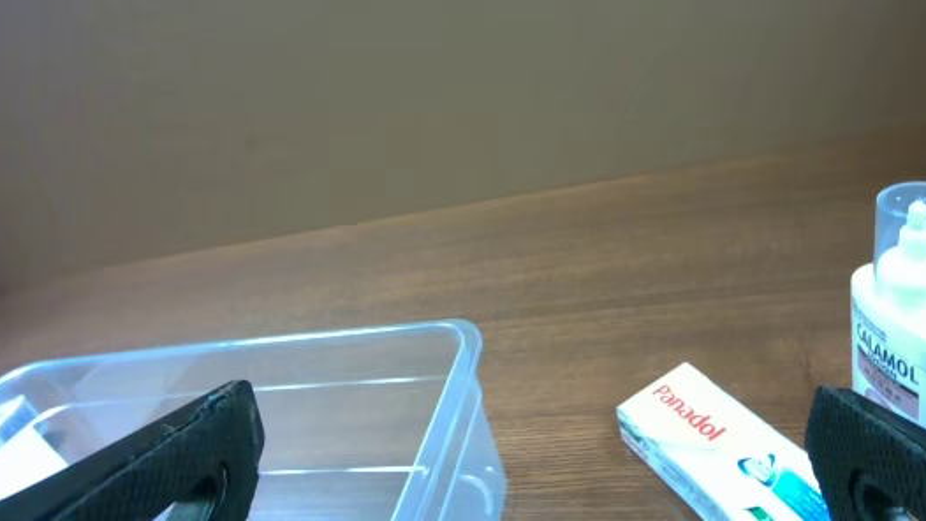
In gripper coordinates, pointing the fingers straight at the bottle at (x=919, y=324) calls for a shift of 14cm to the right and 6cm down.
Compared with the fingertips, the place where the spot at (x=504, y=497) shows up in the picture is lower.
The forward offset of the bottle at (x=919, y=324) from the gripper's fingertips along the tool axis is 10cm.
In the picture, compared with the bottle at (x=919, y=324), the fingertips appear lower.
